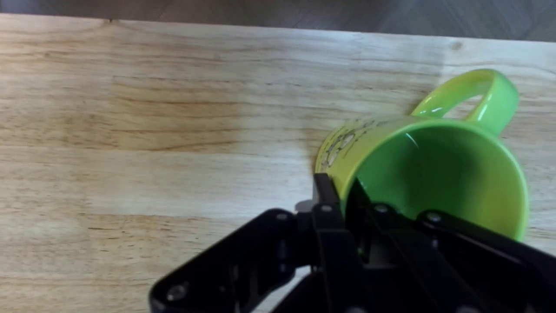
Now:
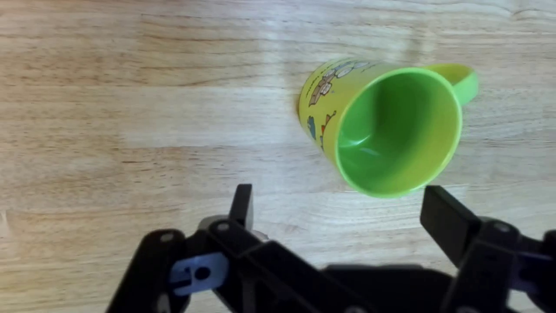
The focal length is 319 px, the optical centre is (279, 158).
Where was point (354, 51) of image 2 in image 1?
[352, 117]
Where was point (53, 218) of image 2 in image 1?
[15, 283]
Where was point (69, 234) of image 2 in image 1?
[30, 301]
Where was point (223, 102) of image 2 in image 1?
[199, 169]
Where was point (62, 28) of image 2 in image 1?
[34, 89]
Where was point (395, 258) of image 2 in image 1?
out of view
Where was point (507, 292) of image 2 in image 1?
on the gripper
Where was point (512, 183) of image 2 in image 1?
out of view
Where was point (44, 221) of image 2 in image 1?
[6, 284]
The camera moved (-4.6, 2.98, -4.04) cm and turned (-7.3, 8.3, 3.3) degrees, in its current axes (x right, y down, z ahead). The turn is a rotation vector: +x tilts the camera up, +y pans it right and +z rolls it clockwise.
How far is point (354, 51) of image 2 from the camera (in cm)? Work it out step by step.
In image 1: (352, 117)
Lens distortion: small
Without the rotation = (352, 117) rotated by (7.3, -8.3, -3.3) degrees = (302, 73)
Parallax in x = 302 - 354 = -52 px
Pixels from centre = 302 - 279 = 23 px
Depth = (focal length * move right - pixels from centre * move ahead) / parallax = (319 * (-4.6) - 23 * (-4.04)) / (-52) = (-1467.4 - (-92.92)) / (-52) = -1374.48 / (-52) = 26.4 cm
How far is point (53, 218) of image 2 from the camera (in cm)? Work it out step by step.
In image 1: (15, 283)
Lens distortion: small
Without the rotation = (15, 283) rotated by (7.3, -8.3, -3.3) degrees = (-50, 270)
Parallax in x = -50 - 53 = -103 px
Pixels from centre = -50 - 279 = -329 px
Depth = (focal length * move right - pixels from centre * move ahead) / parallax = (319 * (-4.6) - (-329) * (-4.04)) / (-103) = (-1467.4 - 1329.16) / (-103) = -2796.56 / (-103) = 27.2 cm
